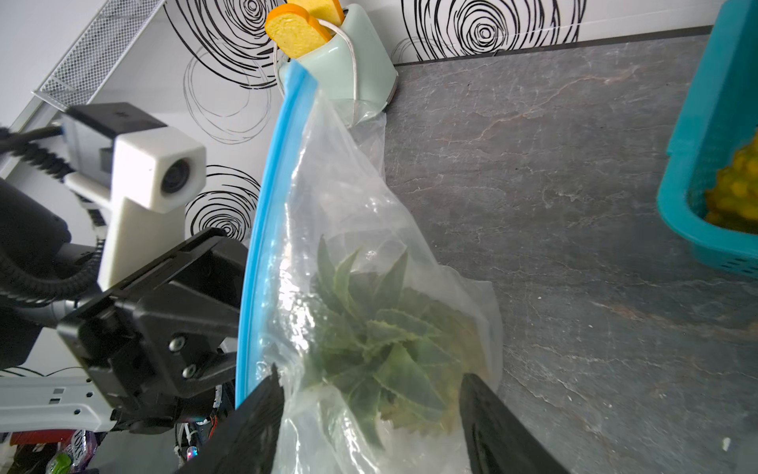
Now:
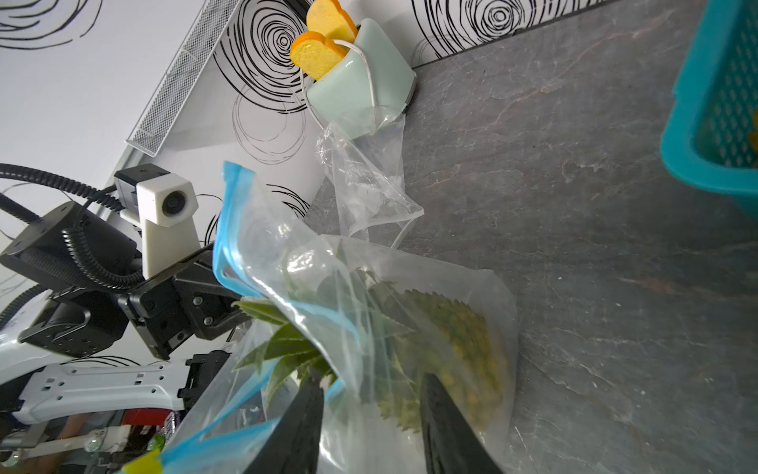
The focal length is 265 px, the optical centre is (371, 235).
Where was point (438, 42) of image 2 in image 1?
[421, 44]
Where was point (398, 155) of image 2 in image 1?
[378, 155]
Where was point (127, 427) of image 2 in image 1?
[14, 446]
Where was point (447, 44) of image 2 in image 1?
[429, 49]
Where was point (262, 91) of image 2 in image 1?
[222, 58]
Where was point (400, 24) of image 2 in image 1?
[384, 17]
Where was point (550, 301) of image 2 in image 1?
[531, 319]
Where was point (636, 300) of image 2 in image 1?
[606, 323]
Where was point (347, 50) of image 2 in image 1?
[333, 34]
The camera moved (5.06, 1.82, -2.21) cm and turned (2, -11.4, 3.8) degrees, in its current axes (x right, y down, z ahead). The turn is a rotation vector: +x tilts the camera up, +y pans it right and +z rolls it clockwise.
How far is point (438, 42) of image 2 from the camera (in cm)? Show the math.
In image 1: (421, 44)
Lens distortion: small, but non-square pixels can throw off triangulation
Estimated depth ≈ 58.1 cm
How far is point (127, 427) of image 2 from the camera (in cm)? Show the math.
In image 1: (14, 446)
Lens distortion: small, but non-square pixels can throw off triangulation
Estimated depth ≈ 108.9 cm
